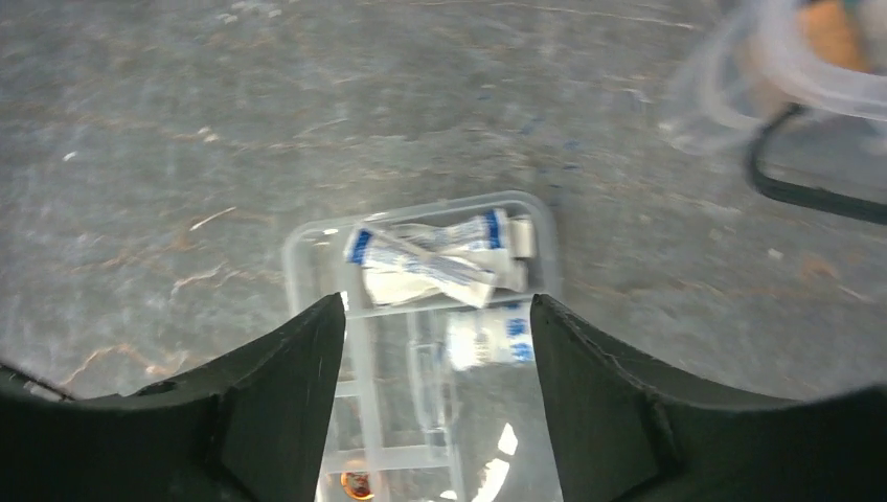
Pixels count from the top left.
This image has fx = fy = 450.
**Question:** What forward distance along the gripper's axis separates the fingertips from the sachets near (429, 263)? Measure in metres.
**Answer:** 0.072

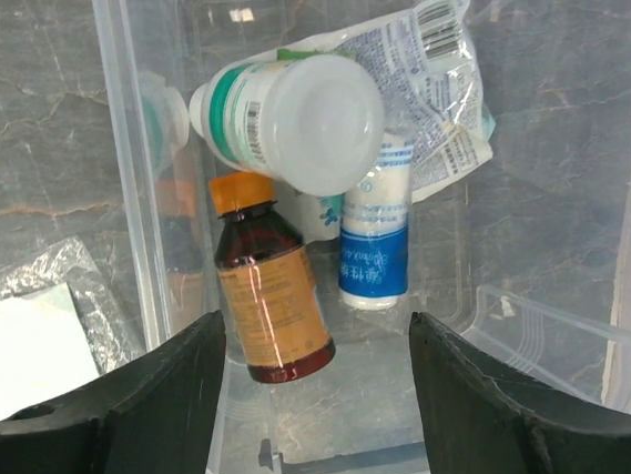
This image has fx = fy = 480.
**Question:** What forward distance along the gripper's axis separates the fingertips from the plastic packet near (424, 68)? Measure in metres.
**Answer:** 0.141

